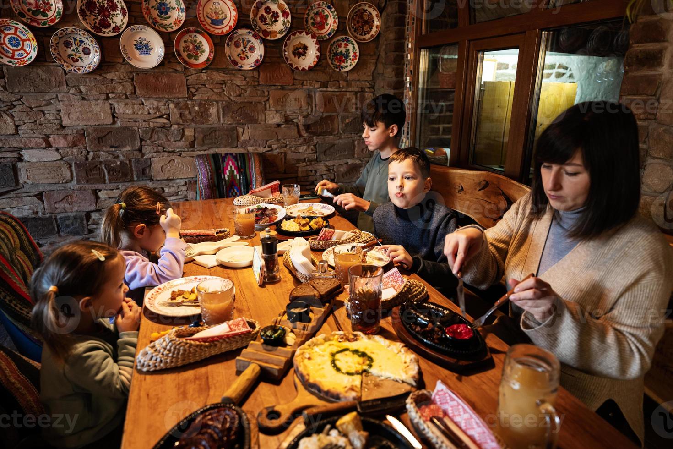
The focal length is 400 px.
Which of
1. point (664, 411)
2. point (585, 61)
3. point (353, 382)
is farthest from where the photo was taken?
point (585, 61)

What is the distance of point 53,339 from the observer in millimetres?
1091

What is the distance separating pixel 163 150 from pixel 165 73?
65 cm

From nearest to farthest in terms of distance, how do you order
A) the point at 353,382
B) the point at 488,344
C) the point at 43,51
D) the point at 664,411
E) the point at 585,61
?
1. the point at 353,382
2. the point at 488,344
3. the point at 664,411
4. the point at 585,61
5. the point at 43,51

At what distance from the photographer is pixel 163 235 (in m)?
1.87

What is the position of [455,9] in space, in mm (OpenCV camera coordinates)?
(942, -1704, 3184)

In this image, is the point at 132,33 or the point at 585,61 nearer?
the point at 585,61

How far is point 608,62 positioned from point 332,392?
7.10 feet

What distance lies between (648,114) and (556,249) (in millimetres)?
893

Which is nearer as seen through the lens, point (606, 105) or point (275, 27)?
point (606, 105)

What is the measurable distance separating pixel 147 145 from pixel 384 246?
2725mm

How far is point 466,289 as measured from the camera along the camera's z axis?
6.94ft

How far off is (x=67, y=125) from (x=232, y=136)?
131 centimetres

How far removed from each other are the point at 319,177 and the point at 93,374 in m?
3.22

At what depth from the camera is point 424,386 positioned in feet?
3.19

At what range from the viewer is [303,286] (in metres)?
1.40

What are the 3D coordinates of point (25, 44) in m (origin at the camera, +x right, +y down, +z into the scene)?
(-2.33, -1.35, 3.01)

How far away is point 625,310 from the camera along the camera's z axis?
1103mm

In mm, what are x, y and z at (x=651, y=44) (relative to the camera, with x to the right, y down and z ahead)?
(1329, -761, 1695)

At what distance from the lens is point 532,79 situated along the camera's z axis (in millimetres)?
2473

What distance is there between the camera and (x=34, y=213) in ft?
11.1

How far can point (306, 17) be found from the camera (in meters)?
3.64

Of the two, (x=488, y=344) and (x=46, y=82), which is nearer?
(x=488, y=344)
